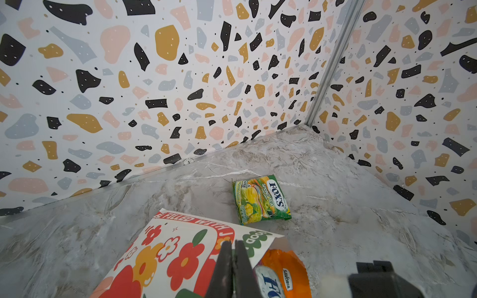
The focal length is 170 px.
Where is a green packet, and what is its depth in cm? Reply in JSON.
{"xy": [260, 203], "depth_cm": 45.1}
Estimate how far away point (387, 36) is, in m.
0.530
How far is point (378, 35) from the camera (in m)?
0.546
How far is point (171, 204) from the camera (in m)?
0.462
